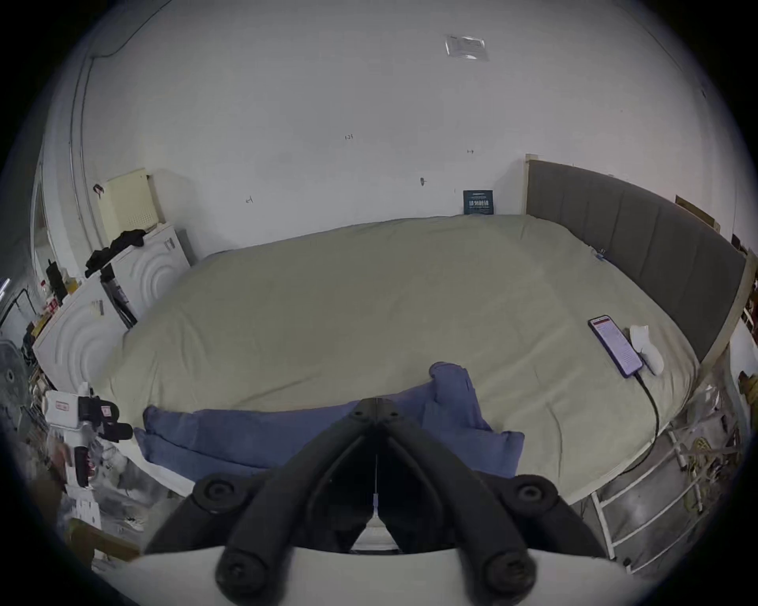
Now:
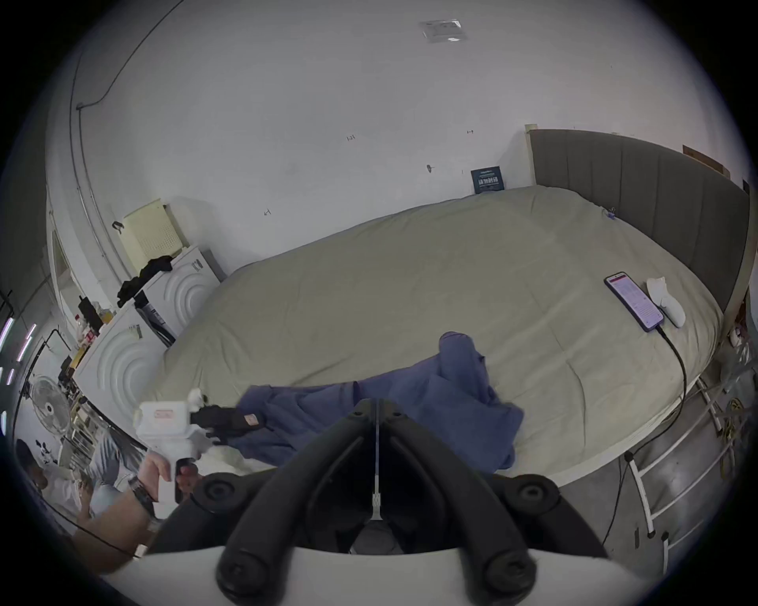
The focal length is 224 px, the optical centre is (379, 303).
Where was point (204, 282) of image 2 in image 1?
[173, 263]
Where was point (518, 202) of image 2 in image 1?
[508, 229]
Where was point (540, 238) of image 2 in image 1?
[528, 271]
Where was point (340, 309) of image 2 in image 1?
[313, 318]
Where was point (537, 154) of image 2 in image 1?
[533, 184]
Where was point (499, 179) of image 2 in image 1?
[490, 203]
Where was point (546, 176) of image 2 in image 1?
[538, 207]
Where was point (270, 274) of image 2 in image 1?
[243, 267]
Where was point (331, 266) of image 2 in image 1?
[307, 268]
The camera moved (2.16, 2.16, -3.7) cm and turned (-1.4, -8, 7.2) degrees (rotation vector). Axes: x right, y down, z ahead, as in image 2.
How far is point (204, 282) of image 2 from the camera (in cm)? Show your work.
In image 1: (173, 263)
Lens distortion: too large to triangulate
Estimated depth ≈ 124.0 cm
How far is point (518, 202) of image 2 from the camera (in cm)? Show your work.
In image 1: (508, 229)
Lens distortion: too large to triangulate
Estimated depth ≈ 75.4 cm
